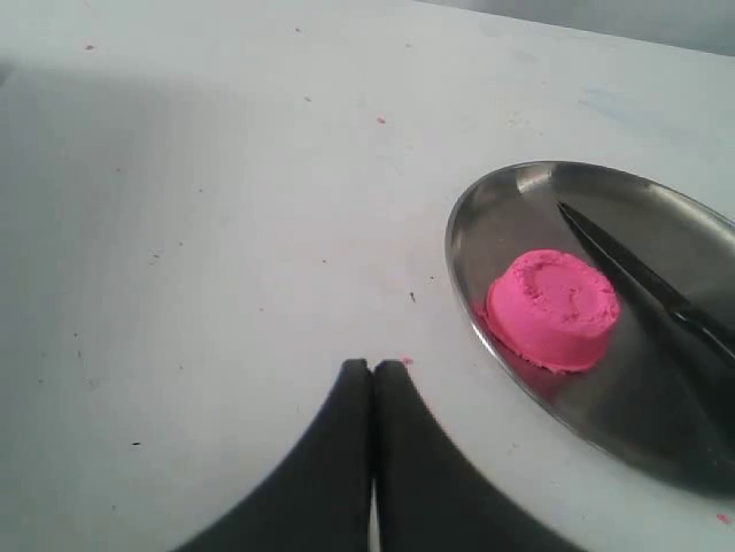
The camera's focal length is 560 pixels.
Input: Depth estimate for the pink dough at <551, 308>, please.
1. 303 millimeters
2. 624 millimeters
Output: 1. 303 millimeters
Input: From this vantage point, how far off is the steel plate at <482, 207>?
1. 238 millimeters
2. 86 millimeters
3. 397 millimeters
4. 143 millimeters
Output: 3. 397 millimeters
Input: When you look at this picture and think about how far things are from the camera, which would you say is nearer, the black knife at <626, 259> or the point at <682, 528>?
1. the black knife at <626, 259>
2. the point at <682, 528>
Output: 2. the point at <682, 528>
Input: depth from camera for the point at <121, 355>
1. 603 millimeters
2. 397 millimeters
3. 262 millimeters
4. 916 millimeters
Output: 3. 262 millimeters
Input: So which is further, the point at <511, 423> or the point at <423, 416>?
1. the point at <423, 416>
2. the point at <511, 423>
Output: 2. the point at <511, 423>
